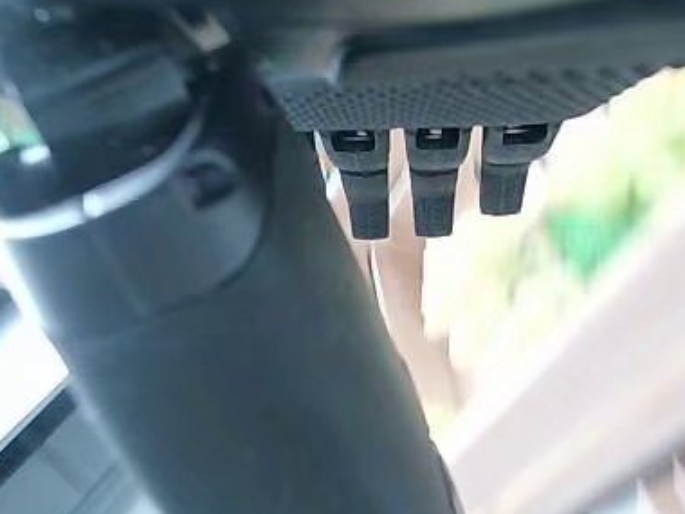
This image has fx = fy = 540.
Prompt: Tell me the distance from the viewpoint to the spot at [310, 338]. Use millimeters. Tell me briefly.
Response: From the lens, the spot at [310, 338] is about 69 mm away.

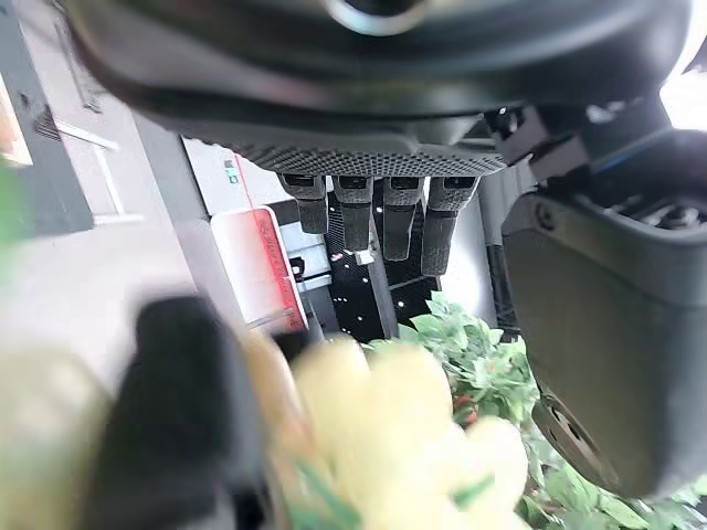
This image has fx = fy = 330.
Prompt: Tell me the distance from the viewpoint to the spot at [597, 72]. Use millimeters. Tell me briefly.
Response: From the lens, the spot at [597, 72] is about 48 mm away.

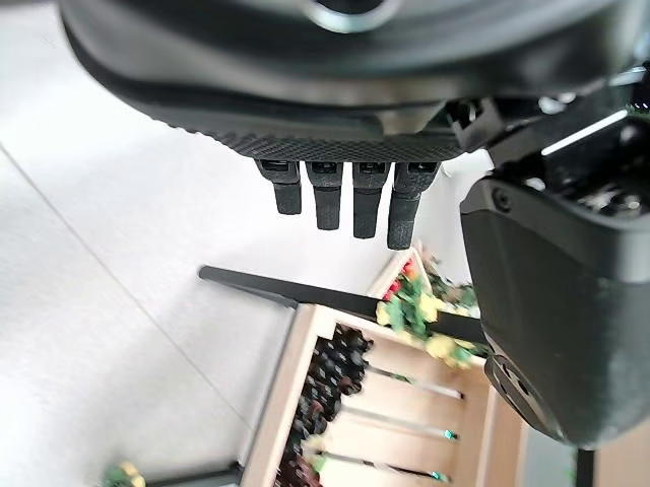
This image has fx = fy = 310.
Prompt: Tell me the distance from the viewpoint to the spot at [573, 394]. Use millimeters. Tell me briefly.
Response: From the lens, the spot at [573, 394] is about 72 mm away.

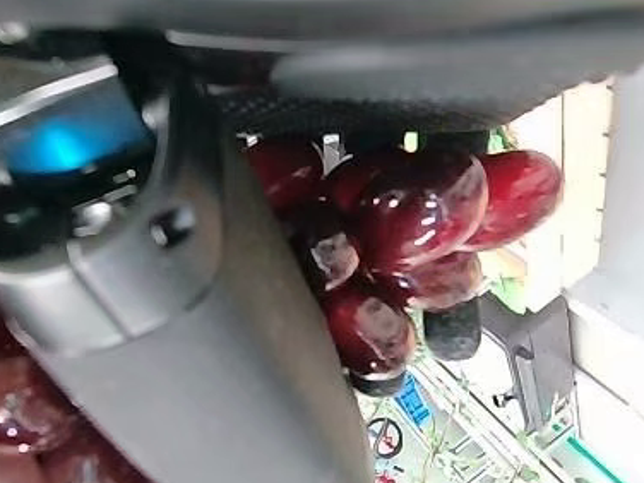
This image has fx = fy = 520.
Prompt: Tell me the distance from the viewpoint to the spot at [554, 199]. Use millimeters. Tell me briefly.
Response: From the lens, the spot at [554, 199] is about 110 mm away.

